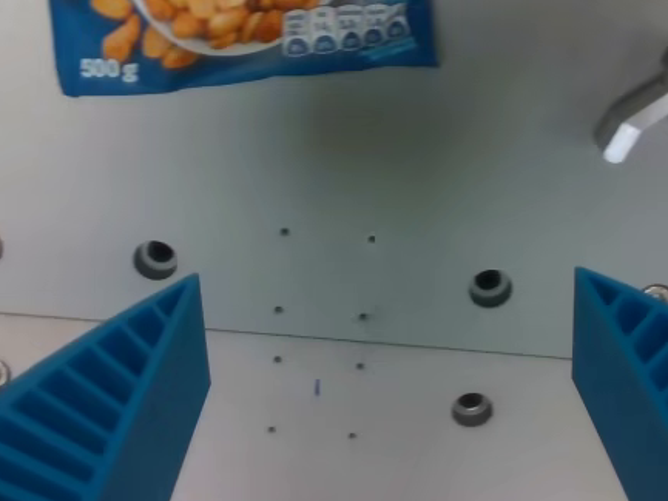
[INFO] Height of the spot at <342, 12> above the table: 2.5 cm.
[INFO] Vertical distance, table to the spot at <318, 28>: 2.7 cm.
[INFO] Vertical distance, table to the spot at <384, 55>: 2.2 cm.
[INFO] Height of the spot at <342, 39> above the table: 2.7 cm.
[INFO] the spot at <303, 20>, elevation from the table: 2.6 cm.
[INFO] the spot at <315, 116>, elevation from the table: 0.0 cm.
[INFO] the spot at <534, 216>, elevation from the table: 0.0 cm.
